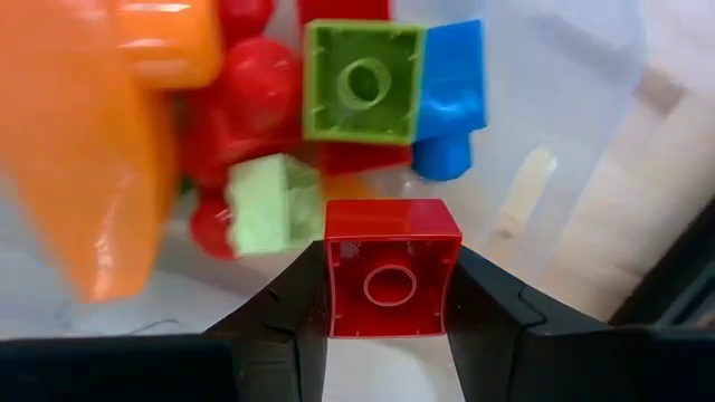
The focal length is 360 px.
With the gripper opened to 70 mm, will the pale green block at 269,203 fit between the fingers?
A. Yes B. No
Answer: A
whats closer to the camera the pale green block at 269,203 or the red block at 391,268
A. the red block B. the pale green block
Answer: A
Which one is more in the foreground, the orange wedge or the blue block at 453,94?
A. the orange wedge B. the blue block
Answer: A
